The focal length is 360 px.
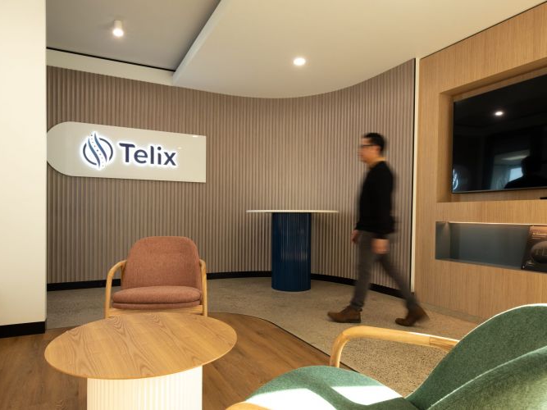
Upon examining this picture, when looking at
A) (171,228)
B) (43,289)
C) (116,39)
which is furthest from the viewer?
(171,228)

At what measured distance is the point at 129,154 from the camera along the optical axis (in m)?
5.26

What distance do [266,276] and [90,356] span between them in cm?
474

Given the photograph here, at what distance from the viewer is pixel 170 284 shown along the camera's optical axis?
10.1 ft

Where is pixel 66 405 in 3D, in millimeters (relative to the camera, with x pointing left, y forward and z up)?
(1119, 1934, -1085)

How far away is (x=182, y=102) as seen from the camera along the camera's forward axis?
18.6 ft

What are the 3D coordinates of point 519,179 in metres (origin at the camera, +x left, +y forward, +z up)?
(-2.39, 3.59, 0.24)

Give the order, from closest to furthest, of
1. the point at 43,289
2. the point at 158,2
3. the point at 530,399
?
the point at 530,399, the point at 43,289, the point at 158,2

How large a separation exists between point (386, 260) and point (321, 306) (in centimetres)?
116

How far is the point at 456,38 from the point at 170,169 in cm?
407

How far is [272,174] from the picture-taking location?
6.16 metres

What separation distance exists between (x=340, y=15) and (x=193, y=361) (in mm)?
3380

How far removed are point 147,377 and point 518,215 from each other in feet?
11.4

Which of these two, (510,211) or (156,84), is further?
(156,84)

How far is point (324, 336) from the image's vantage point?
3.09 metres

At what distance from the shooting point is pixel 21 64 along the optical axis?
119 inches

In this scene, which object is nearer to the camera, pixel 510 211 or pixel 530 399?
pixel 530 399

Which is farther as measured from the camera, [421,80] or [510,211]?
[421,80]

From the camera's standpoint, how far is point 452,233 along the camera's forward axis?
4125 millimetres

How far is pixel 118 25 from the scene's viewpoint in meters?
4.20

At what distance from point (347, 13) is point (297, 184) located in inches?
120

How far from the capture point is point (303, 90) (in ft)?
18.8

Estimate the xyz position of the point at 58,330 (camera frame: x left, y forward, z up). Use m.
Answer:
(1.93, 3.20, -1.12)
